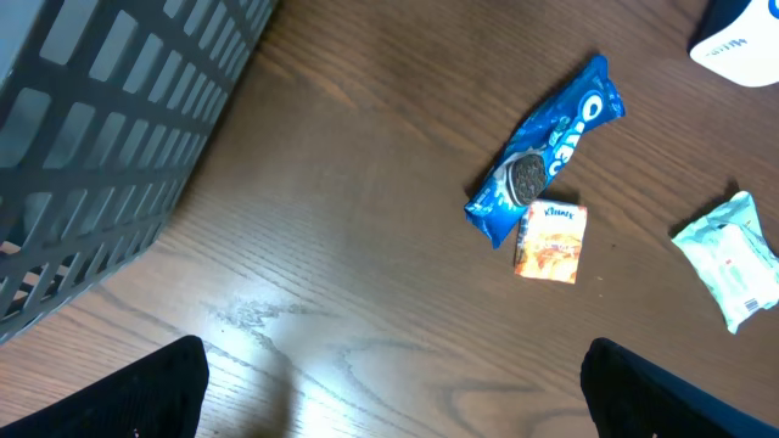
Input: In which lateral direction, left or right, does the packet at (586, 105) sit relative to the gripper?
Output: right
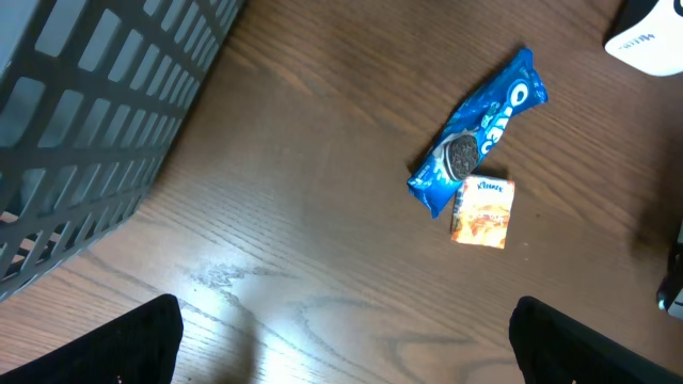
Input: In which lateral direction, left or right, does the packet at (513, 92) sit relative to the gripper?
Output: right
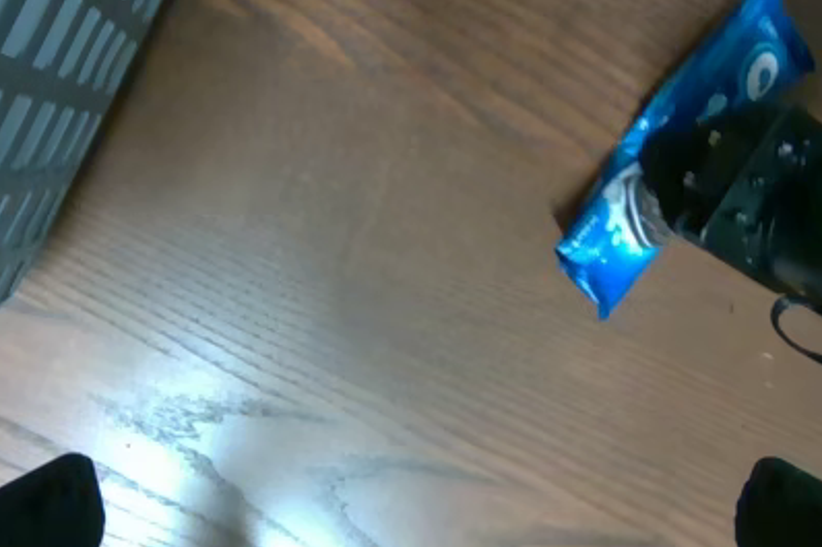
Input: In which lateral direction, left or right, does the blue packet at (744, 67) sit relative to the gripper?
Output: right
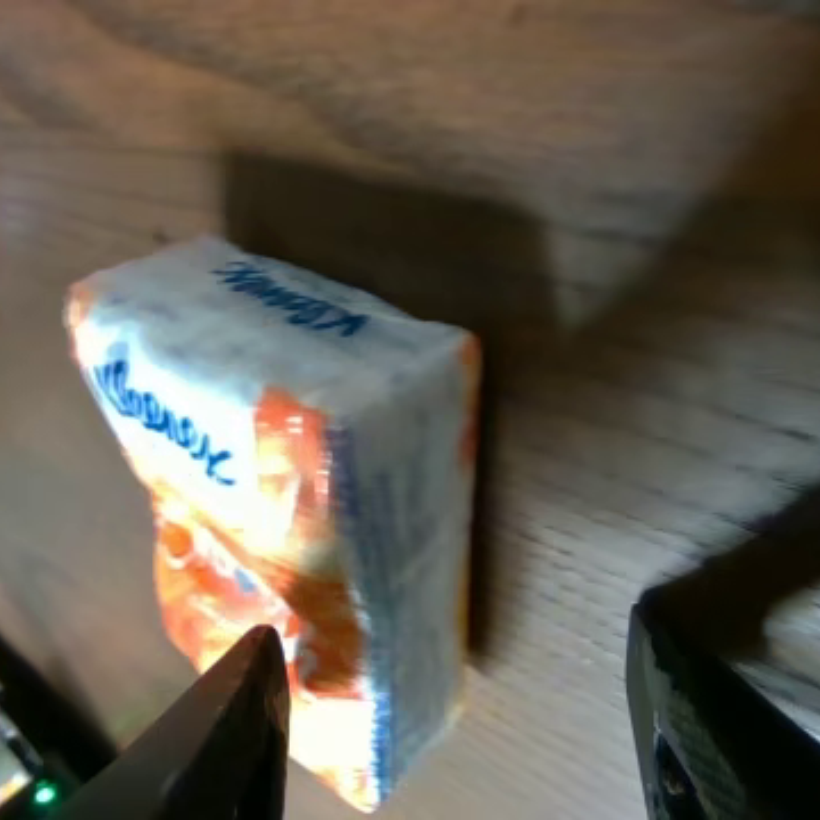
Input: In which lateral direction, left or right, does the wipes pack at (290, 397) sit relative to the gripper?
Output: left
